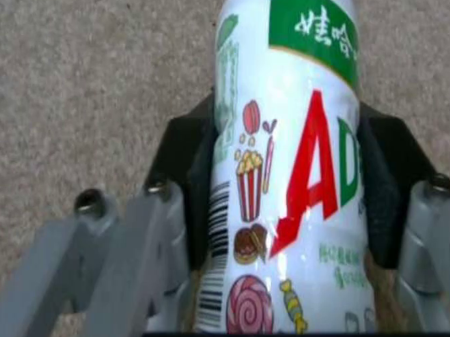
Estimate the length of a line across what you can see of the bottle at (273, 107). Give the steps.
Actual span ≈ 4.6 cm
Edges: (214, 107), (358, 107)
Apparent span = 358 − 214 = 144 px
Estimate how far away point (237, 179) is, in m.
0.093
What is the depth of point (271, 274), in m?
0.084
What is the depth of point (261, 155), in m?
0.093
